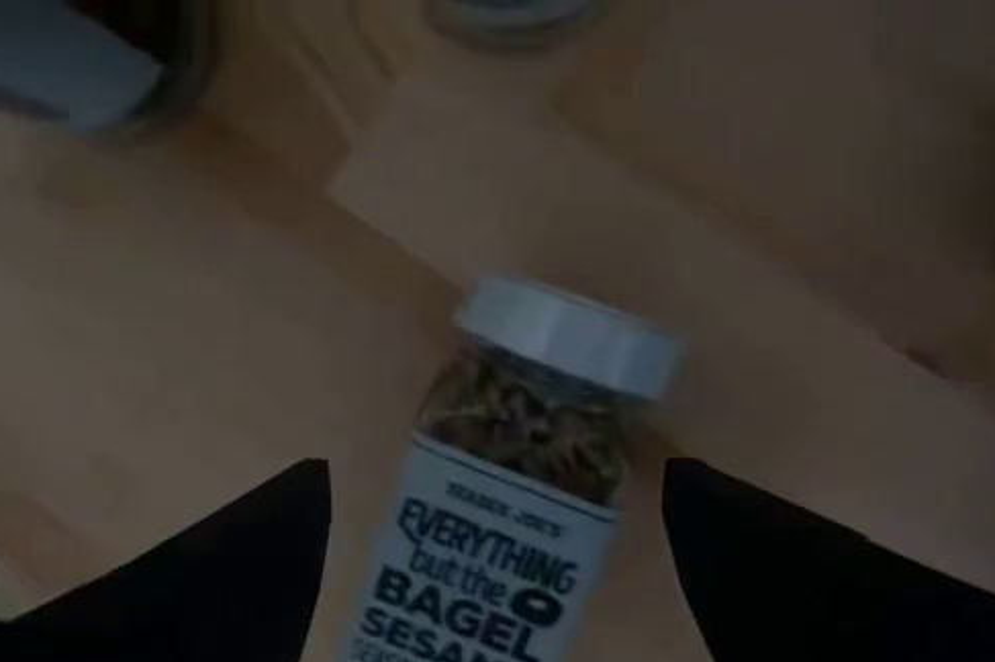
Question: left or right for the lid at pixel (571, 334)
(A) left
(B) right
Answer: (B) right

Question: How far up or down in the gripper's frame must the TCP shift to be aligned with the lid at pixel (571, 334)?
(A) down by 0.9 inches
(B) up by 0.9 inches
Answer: (B) up by 0.9 inches

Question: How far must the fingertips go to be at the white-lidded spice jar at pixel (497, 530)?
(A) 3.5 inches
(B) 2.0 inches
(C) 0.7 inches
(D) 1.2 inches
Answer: (C) 0.7 inches

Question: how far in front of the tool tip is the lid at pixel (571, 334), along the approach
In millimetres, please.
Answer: 16 millimetres.

